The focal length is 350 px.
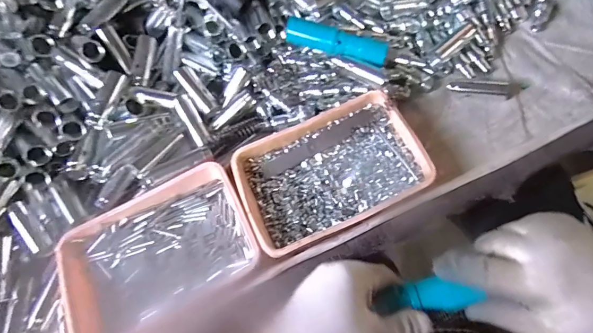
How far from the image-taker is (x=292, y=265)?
1.251 feet

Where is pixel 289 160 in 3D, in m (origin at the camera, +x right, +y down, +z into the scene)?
(-0.007, -0.006, 0.426)

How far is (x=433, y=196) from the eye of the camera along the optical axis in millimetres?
390

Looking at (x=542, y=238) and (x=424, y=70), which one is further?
(x=424, y=70)

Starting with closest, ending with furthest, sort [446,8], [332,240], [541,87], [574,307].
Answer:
1. [574,307]
2. [332,240]
3. [541,87]
4. [446,8]

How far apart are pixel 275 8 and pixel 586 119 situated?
1.340 ft

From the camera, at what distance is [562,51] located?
1.472 feet

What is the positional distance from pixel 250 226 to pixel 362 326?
6.70 inches

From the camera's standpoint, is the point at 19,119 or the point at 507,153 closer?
the point at 507,153

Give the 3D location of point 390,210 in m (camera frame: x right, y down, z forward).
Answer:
(0.105, 0.049, 0.385)

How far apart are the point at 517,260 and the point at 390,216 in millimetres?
158

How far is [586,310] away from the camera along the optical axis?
216mm

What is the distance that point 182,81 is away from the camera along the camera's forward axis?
0.467 m

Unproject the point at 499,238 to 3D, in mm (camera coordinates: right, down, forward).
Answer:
(158, 56, 260)

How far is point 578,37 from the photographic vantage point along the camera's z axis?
450 mm

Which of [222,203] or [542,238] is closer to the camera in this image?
[542,238]

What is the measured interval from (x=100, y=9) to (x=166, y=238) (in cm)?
31.4

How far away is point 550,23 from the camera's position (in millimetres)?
469

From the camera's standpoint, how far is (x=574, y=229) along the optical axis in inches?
9.55

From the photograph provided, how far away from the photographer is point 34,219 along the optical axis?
441mm

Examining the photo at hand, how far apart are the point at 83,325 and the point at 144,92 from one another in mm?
274

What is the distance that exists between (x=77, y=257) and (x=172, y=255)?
100 mm

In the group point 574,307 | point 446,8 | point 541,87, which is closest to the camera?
point 574,307
